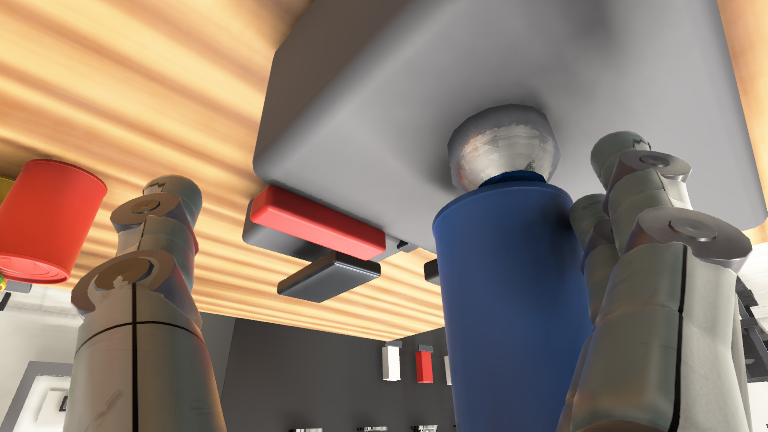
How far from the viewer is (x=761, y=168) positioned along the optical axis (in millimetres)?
349

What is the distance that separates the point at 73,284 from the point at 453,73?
2.239ft

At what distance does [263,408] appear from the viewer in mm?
895

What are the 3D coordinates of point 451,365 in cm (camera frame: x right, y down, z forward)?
(2.5, 5.5, 13.2)

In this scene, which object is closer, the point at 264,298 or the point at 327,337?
the point at 264,298

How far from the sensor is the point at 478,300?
12.5 centimetres

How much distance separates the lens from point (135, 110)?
0.870 ft

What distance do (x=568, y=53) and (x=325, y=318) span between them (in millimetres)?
726

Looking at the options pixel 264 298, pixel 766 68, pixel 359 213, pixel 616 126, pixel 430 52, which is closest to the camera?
pixel 430 52

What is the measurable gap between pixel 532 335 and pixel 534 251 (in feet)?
0.09

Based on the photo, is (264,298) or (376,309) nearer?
(264,298)

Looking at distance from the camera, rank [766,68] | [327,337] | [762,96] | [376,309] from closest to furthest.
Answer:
[766,68] → [762,96] → [376,309] → [327,337]

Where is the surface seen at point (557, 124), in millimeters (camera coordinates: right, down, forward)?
(72, -38, 150)

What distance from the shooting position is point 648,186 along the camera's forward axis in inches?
3.30

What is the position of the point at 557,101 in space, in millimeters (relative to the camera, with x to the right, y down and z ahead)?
(67, -44, 139)

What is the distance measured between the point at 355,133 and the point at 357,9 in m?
0.05

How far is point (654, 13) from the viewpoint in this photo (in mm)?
110

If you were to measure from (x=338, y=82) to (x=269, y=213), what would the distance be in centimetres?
7.4

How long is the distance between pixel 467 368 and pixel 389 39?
11.2cm

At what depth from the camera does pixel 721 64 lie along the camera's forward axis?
0.422 ft

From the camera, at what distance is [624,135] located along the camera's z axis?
11.1 cm

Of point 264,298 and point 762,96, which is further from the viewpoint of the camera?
point 264,298

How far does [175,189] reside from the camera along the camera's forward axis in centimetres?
11.8
